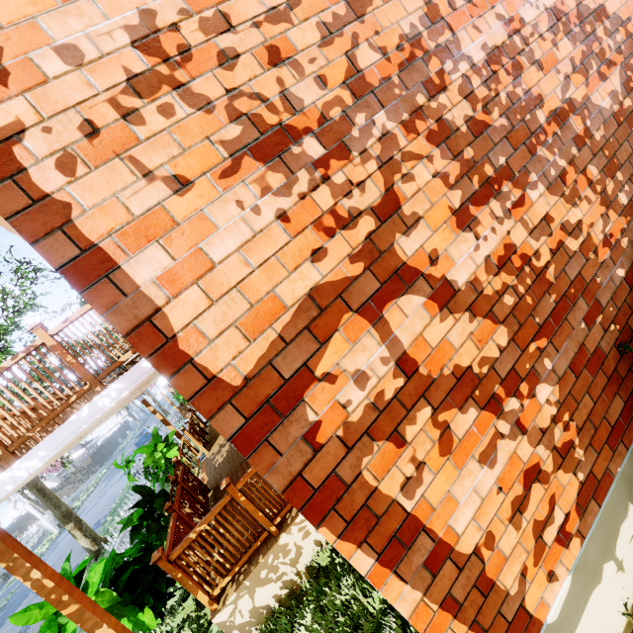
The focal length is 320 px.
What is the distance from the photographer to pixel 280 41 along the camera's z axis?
1.70 meters

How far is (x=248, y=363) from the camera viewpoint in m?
1.49

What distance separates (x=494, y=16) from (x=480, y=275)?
1946mm

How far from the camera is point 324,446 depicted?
1.58m

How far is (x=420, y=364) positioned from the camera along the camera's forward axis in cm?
182

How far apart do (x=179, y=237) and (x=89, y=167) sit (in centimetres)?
45

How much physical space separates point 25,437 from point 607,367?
5707mm

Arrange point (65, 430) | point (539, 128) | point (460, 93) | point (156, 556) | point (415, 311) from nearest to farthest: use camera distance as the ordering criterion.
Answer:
point (415, 311)
point (460, 93)
point (539, 128)
point (65, 430)
point (156, 556)

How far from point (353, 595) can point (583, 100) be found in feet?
17.6

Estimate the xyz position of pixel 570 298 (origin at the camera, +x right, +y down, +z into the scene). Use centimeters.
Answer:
(185, -13, 230)

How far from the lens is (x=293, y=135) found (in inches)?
66.0

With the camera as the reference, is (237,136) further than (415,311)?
No

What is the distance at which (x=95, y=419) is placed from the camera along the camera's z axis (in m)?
3.69

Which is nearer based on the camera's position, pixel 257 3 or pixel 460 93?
pixel 257 3

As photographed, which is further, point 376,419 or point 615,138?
point 615,138

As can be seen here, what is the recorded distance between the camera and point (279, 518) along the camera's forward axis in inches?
175

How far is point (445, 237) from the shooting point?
6.43 ft

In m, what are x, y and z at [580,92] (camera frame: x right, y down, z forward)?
(2.13, -1.81, 2.56)

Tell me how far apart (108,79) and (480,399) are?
2.53 meters

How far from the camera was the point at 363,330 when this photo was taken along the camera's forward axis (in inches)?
67.4

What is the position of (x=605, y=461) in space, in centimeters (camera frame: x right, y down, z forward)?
(208, 104, 228)

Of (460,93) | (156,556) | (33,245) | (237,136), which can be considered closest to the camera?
(33,245)

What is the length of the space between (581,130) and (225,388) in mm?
3292
